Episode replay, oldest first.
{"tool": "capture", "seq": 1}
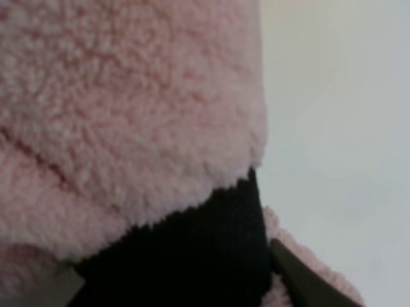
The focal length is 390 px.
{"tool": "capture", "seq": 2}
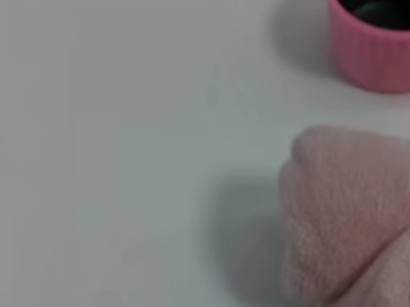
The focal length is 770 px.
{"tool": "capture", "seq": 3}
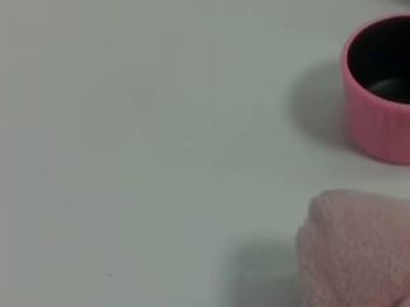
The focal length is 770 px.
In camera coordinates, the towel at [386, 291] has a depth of 35.9 cm.
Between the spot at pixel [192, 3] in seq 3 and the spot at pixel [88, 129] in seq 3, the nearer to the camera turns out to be the spot at pixel [88, 129] in seq 3.
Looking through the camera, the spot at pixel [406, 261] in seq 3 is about 35.9 cm away.
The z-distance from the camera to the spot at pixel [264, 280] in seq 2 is 39.9 cm.
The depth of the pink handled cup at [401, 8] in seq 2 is 48.2 cm.
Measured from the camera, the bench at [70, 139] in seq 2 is 47.2 cm away.
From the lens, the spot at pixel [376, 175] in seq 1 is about 22.6 cm away.
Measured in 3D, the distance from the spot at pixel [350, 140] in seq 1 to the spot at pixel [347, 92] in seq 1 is 2.6 cm.
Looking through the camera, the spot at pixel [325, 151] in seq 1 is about 20.4 cm away.
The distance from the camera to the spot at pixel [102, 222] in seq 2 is 43.4 cm.
